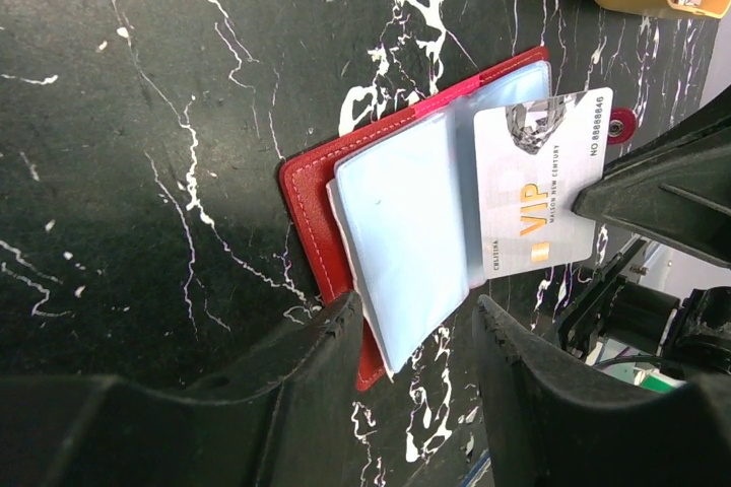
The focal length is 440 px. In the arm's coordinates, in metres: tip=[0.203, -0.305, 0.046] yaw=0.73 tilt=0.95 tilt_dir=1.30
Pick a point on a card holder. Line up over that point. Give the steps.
Card holder: pixel (404, 185)
Going straight down, the gripper lands at: (370, 279)
Error right in the image ~ 0.018 m
Error up in the image ~ 0.032 m
Image right, in the arm's axes = (cos(yaw), sin(yaw)) = (cos(0.73), sin(0.73)) = (0.745, 0.667)
Image up, in the arm's axes = (-sin(yaw), cos(yaw)) = (-0.667, 0.745)
Move = error right * image right + error up * image up = 0.018 * (0.745, 0.667) + 0.032 * (-0.667, 0.745) = (-0.008, 0.036) m
Target = tip + move = (0.203, -0.305) + (-0.008, 0.036) = (0.195, -0.269) m
Distance to move = sqrt((-0.008)**2 + 0.036**2) = 0.037 m
Already lined up (within 0.02 m)? 0.037 >= 0.02, so no
